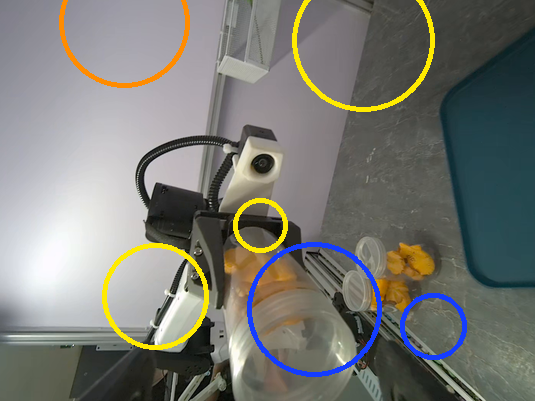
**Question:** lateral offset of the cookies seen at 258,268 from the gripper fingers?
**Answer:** It's 0.6 cm left.

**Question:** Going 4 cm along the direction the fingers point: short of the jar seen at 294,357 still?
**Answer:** no

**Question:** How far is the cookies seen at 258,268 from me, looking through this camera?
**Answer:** I'd estimate 16.9 cm.

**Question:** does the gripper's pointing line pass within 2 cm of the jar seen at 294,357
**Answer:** no

